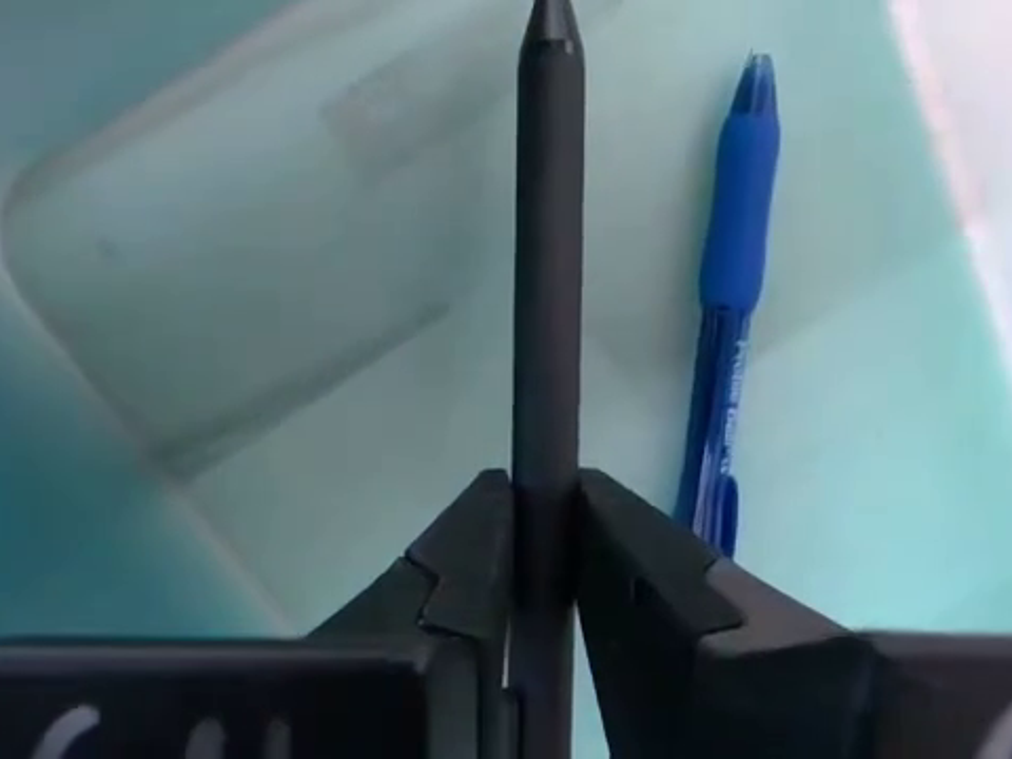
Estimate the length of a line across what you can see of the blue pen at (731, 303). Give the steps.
True size ≈ 1.0 cm
Endpoints: (701, 300), (753, 306)
Apparent size = √((753 - 701)² + (306 - 300)²) = 52 px
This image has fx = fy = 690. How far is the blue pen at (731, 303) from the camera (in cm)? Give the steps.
Distance from the camera = focal length · true size / apparent size = 690 · 1.0 / 52 = 13.3 cm
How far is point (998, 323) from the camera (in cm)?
15.1
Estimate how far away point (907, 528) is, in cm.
16.1
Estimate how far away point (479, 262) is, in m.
0.13
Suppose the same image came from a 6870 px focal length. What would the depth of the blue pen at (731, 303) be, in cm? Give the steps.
Distance from the camera = focal length · true size / apparent size = 6870 · 1.0 / 52 = 132.1 cm
